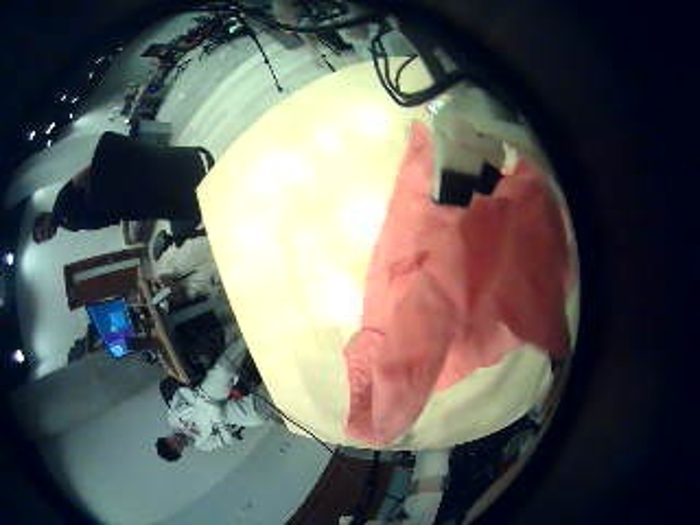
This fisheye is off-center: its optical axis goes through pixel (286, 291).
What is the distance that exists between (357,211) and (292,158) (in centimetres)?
13.3

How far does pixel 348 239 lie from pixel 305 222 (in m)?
0.070

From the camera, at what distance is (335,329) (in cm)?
25.0

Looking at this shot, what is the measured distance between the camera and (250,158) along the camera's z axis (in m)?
0.246

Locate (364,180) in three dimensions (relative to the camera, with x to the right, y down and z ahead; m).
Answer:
(0.099, -0.140, 0.169)

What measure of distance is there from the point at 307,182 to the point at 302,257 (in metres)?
0.112

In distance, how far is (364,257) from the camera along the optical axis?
7.84 inches

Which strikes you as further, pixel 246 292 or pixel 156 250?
pixel 156 250

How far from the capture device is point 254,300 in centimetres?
33.6

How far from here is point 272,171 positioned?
0.763ft

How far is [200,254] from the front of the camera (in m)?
1.766

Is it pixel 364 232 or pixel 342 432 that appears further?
pixel 342 432

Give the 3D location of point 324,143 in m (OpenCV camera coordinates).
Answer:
(0.055, -0.209, 0.176)

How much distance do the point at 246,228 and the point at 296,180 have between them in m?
0.130

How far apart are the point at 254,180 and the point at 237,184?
0.048 meters

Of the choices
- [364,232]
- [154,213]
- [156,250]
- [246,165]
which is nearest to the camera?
[364,232]

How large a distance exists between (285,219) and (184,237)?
0.804 metres

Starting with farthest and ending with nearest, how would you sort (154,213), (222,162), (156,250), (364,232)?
(156,250)
(154,213)
(222,162)
(364,232)

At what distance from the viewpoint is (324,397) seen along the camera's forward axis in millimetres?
303

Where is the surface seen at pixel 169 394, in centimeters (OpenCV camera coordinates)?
(-110.1, 98.3, 116.7)

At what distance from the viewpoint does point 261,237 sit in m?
0.282

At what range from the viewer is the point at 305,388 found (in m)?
0.327

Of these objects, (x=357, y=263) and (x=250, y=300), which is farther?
(x=250, y=300)
